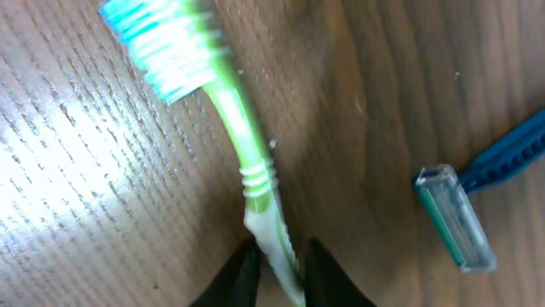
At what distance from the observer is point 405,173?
4.04 inches

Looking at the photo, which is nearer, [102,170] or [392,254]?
[102,170]

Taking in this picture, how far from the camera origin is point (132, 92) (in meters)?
0.080

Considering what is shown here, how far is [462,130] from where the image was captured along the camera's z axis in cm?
10.4

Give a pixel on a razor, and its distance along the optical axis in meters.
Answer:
(455,217), 0.099 meters

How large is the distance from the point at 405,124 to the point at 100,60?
0.099 meters

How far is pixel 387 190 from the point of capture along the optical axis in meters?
0.103

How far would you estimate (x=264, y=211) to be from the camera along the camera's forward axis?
0.293ft

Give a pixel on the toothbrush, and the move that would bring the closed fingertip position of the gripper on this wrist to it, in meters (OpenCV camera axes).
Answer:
[243,153], offset (-0.009, -0.034, -0.009)

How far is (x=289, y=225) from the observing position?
3.87 inches

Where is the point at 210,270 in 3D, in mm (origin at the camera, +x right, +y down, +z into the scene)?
(-23, 41, 97)

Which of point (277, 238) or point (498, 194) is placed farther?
point (498, 194)

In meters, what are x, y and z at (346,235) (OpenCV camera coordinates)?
(0.027, 0.031, 0.104)

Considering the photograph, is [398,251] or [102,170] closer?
[102,170]

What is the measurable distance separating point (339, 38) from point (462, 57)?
48 mm

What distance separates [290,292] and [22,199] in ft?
0.293

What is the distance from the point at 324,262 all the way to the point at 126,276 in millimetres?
67

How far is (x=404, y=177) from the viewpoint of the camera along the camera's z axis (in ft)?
0.338

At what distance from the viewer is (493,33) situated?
3.86 inches
